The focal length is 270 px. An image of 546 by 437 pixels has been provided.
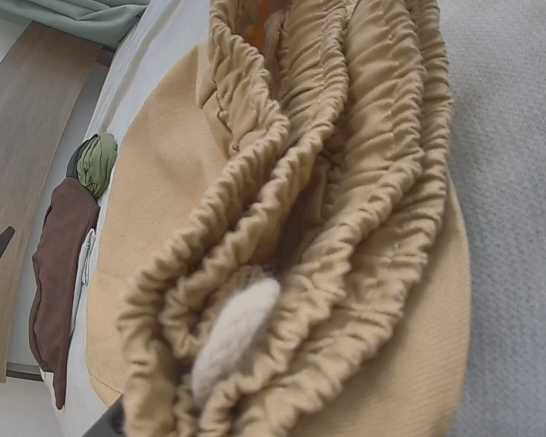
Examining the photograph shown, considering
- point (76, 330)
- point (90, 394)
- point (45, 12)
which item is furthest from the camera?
point (45, 12)

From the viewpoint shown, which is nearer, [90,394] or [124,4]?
[90,394]

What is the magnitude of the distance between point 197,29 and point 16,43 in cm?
120.9

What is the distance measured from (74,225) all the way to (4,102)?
0.857m

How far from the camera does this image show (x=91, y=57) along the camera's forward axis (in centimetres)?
93.8

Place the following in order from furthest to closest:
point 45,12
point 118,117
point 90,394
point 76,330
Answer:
point 45,12 → point 118,117 → point 76,330 → point 90,394

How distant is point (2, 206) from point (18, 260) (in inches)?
7.72

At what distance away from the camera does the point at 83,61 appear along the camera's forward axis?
2.976 feet

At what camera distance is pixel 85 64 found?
0.913 m

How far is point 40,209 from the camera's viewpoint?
0.713 metres

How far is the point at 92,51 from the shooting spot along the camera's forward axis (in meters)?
0.947

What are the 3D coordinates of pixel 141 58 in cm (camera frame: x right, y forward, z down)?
(-25.7, 44.3, -32.6)

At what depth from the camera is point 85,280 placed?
1.098ft

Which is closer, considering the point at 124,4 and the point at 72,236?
the point at 72,236

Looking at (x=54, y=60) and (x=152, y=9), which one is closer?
(x=152, y=9)

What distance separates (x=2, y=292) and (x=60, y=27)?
111.7cm

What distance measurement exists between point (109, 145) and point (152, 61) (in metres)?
0.161

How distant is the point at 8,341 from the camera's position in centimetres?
53.8

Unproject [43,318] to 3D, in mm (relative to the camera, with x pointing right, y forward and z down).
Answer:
(-393, 350, 189)

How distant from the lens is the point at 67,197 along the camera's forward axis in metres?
0.418

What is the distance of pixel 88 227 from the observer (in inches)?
14.15

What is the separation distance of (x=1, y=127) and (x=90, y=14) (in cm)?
61.1

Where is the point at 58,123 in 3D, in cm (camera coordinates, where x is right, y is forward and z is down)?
(-83.5, 79.8, -36.9)
